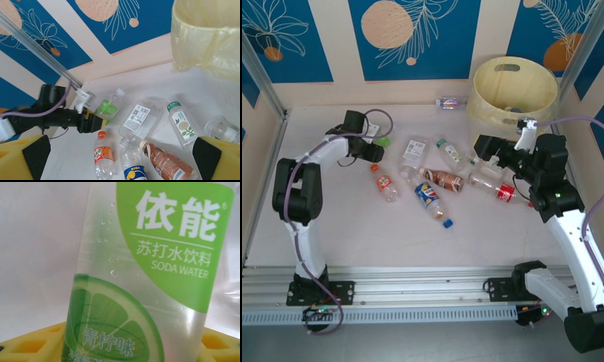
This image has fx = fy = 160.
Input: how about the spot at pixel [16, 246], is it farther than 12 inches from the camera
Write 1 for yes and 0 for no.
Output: 0
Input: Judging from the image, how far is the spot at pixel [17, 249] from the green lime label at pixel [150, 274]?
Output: 5.4 inches
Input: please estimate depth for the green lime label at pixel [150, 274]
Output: 2.1 inches
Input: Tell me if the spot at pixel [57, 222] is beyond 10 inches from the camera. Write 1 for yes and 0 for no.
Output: 0
